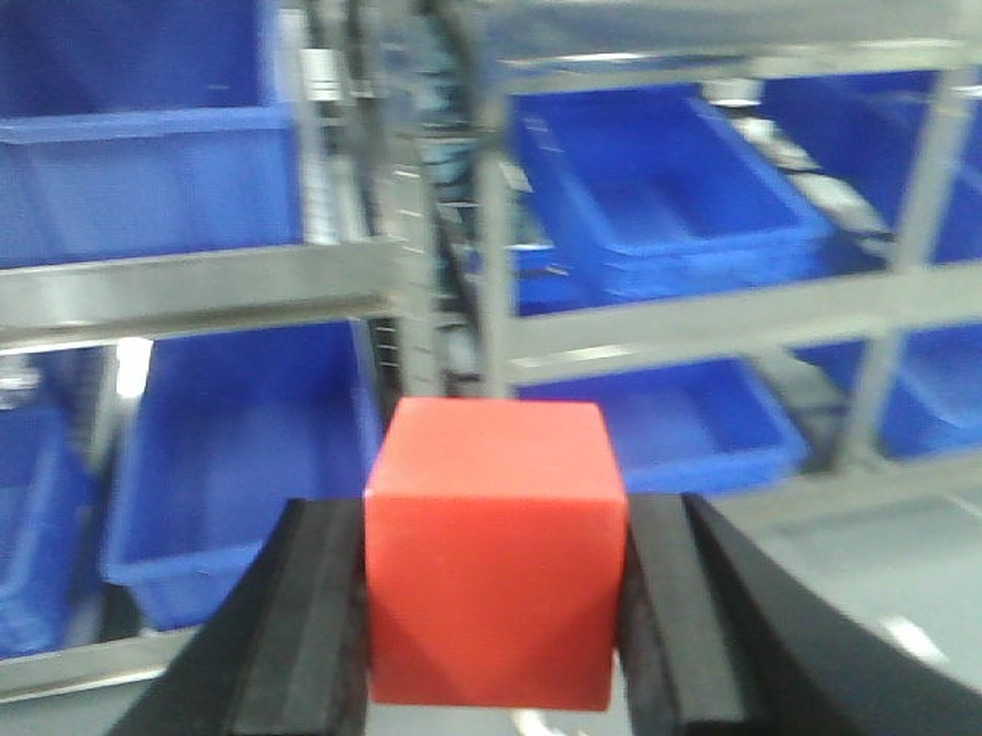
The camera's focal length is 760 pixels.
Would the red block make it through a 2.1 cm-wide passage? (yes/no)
no

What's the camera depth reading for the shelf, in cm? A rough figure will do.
79

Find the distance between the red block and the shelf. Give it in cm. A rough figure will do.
75

